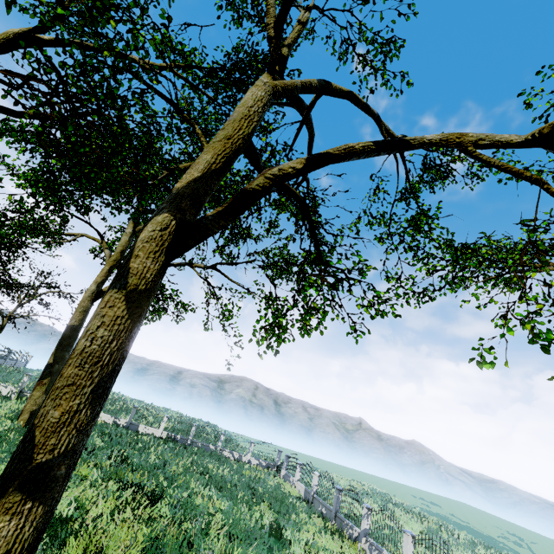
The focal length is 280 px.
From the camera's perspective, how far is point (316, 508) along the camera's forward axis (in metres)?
20.1

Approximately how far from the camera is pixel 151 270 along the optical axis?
4.89 metres

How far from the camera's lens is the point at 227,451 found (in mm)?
27953

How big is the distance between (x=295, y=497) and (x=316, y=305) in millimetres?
19946

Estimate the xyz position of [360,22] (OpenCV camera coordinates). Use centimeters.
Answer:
(380, -1157, 1262)

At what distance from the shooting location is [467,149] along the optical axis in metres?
5.86

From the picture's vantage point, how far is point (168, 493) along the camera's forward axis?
13.6 m

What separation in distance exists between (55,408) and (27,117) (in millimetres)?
8943

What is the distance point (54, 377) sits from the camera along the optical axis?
18.8 m

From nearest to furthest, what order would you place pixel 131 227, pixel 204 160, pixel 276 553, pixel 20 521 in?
pixel 20 521 < pixel 204 160 < pixel 276 553 < pixel 131 227

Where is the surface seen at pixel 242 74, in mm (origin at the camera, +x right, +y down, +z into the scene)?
(-1712, -10162, 13867)

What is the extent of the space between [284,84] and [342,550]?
21246 millimetres

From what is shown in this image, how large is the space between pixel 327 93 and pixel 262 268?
1742 cm

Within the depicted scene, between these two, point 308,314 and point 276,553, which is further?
point 276,553

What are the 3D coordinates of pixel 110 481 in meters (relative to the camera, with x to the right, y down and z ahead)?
(-8.11, 9.97, 13.48)

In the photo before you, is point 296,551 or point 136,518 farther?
point 296,551

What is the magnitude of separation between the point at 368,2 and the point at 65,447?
1813 centimetres

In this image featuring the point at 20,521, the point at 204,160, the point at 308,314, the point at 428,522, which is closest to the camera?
the point at 20,521

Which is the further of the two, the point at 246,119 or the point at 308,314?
the point at 308,314

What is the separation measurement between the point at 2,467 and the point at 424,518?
36112 millimetres

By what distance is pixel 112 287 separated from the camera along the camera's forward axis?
464 cm

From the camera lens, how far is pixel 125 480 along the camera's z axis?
14227mm

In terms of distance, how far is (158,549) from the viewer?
973 centimetres
